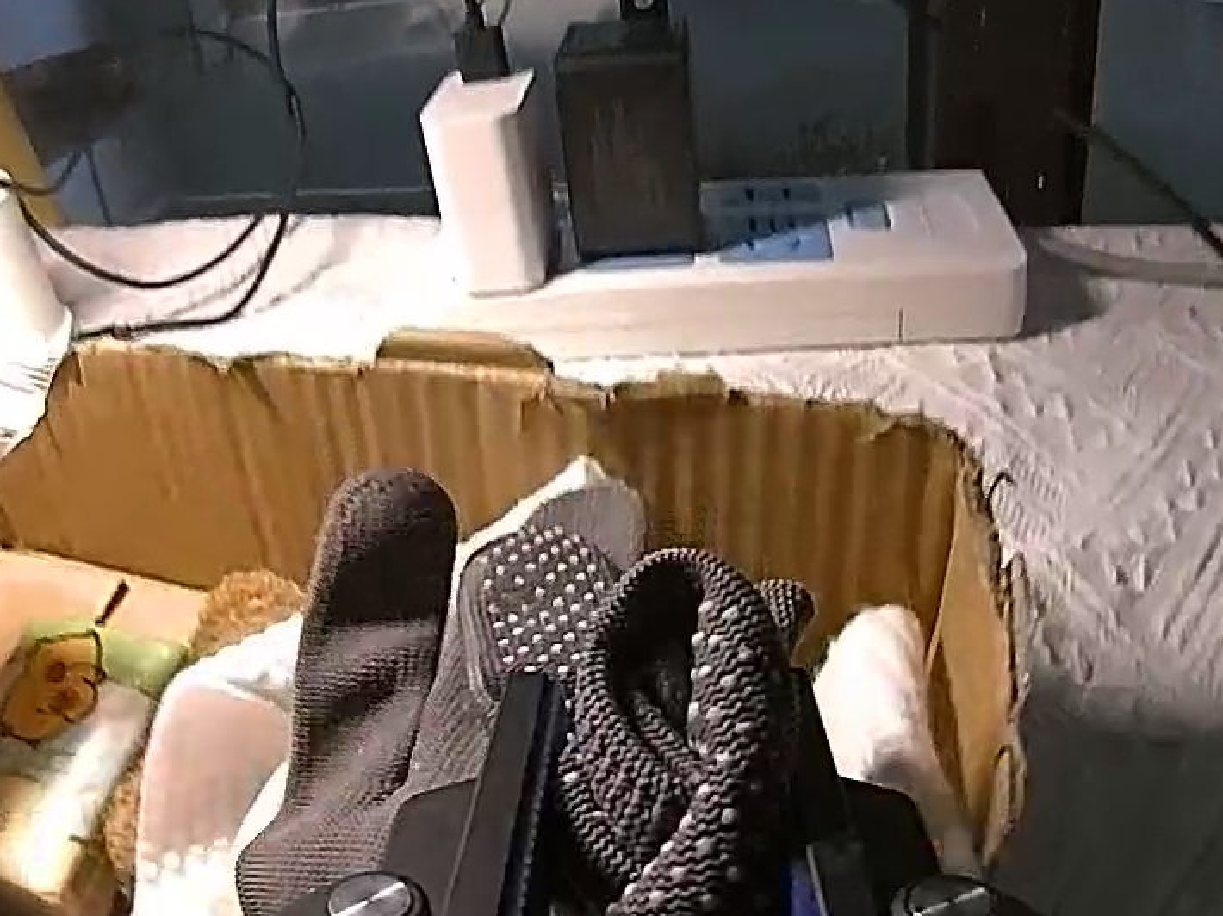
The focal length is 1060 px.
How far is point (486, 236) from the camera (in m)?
0.303
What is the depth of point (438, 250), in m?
0.383
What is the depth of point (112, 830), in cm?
16.6
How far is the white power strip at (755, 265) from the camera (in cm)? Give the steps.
Actual size ≈ 14.4 cm
Endpoints: (553, 276), (1026, 251)
Size in pixels = √((1026 − 553)² + (276 − 251)²) = 474 px
Depth = focal length × actual size ÷ size in pixels = 1060 × 14.4 ÷ 474 = 32.2 cm
